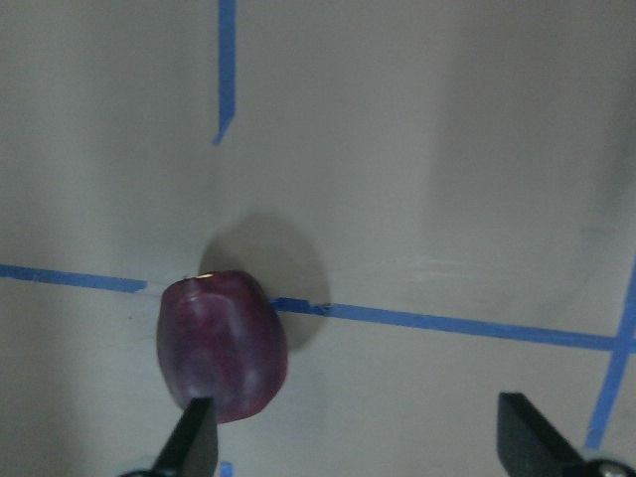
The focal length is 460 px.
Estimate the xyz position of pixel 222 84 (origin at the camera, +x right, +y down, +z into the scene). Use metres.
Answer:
(-0.056, -0.088, 0.264)

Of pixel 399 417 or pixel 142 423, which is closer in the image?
pixel 399 417

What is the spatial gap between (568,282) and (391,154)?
0.418 feet

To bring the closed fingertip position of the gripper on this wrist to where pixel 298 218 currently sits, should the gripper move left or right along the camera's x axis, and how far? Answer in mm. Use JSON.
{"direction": "left", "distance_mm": 25}

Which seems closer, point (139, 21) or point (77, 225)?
point (139, 21)

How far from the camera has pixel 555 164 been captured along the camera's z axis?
25.0 centimetres

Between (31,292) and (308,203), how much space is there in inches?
8.34

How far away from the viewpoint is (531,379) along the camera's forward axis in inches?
11.37

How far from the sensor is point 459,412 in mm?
304

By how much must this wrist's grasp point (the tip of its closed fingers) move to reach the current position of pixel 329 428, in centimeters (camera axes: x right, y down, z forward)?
(-0.5, 7.5, 16.2)

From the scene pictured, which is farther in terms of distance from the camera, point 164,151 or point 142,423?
point 142,423

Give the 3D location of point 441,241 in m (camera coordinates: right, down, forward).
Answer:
(0.071, 0.002, 0.272)

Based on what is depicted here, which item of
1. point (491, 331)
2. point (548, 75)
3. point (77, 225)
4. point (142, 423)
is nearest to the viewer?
point (548, 75)

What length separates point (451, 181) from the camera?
26.1 centimetres

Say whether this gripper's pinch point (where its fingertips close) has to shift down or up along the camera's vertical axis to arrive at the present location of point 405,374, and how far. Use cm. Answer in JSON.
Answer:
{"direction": "down", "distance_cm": 3.1}

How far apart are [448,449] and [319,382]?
0.099 meters

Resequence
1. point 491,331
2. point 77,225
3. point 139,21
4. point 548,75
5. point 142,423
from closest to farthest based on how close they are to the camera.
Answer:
point 548,75, point 139,21, point 491,331, point 77,225, point 142,423

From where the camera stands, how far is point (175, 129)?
275mm

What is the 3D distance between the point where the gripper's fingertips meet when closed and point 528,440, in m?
0.057

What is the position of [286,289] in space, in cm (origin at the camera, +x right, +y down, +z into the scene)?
(-2.1, 3.3, 29.6)

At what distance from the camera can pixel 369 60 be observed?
0.815ft

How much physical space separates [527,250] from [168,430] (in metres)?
0.281

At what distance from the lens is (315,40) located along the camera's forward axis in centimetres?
24.9

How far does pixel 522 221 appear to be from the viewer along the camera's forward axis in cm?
26.1

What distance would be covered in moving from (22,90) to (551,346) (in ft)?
1.179

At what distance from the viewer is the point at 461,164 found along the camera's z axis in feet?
0.843

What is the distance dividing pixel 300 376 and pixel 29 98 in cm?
24.6
